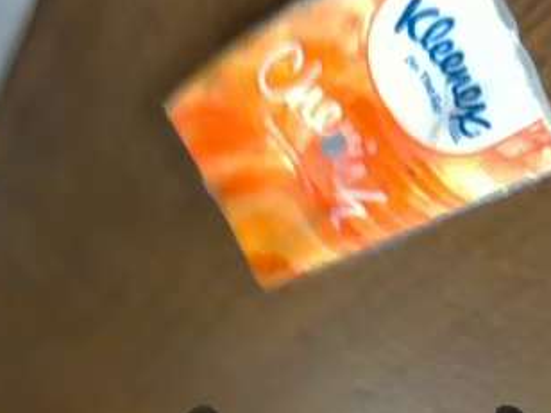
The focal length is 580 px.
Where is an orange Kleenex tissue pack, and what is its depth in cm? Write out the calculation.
Pixel: (364, 120)
Opposite edges: (205, 178), (516, 31)
Apparent span = √((516 - 205)² + (178 - 31)²) = 344 px
Real span ≈ 7.6 cm
Depth = focal length × real span / apparent span = 580 × 7.6 / 344 = 12.8 cm
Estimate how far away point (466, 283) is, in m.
0.156
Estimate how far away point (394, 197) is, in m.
0.125
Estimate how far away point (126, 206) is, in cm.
17.9
